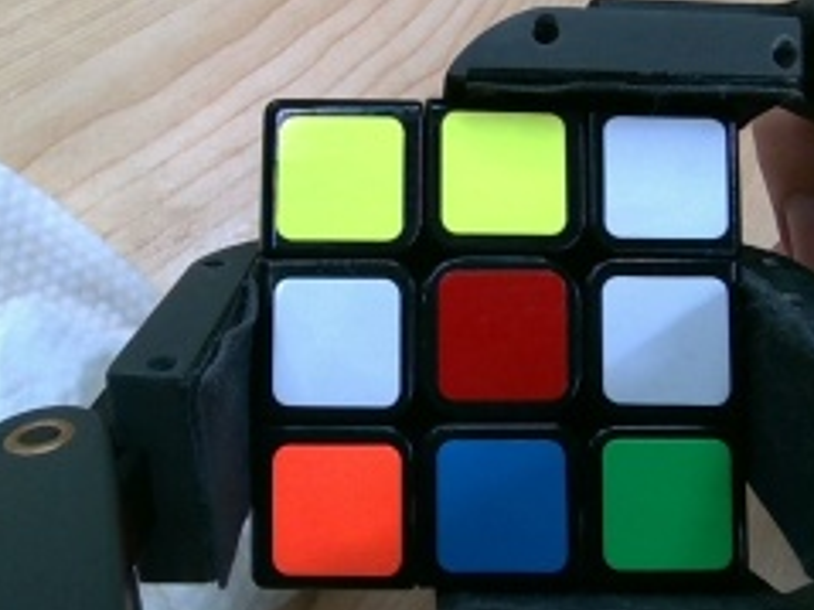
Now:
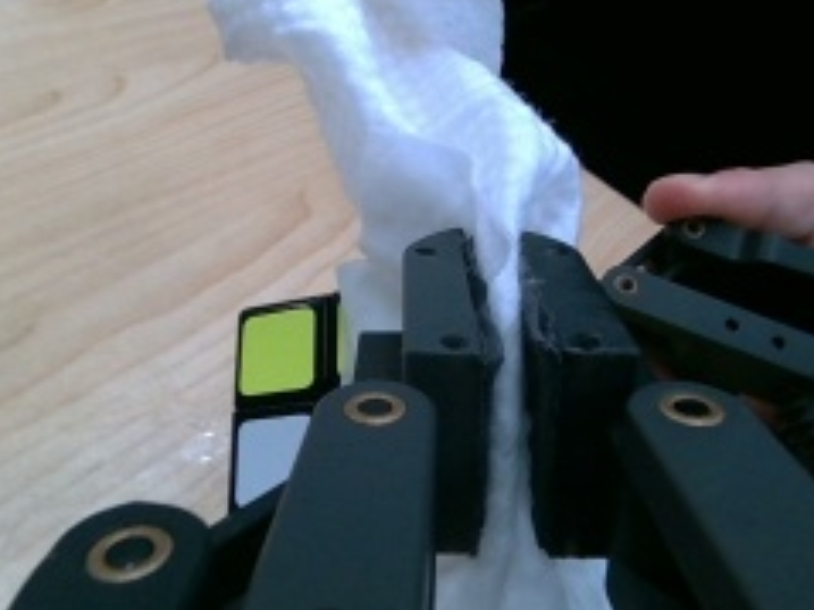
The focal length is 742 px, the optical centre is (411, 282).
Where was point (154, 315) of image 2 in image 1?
[127, 105]
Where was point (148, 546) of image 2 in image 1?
on the gripper
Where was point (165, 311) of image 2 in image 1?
[140, 100]
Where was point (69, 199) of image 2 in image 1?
out of view
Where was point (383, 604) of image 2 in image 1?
on the gripper
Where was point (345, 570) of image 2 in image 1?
on the gripper
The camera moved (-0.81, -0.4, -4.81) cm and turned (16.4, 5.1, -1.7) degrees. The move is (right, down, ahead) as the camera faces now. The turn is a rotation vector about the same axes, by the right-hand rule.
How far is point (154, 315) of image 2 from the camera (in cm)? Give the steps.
Match in image 1: (127, 105)
Lens distortion: small
With the camera's turn undone = (127, 105) rotated by (-16.4, -5.1, 1.7) degrees = (60, 309)
Parallax in x = 60 - 154 = -94 px
Pixels from centre = 60 - 411 = -351 px
Depth = (focal length * move right - pixels from centre * move ahead) / parallax = (742 * (-0.81) - (-351) * (-4.81)) / (-94) = (-601.02 - 1688.31) / (-94) = -2289.33 / (-94) = 24.4 cm
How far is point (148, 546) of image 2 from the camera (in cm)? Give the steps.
Match in image 1: it moves with the camera, so can't triangulate
Depth by eye: about 5.9 cm
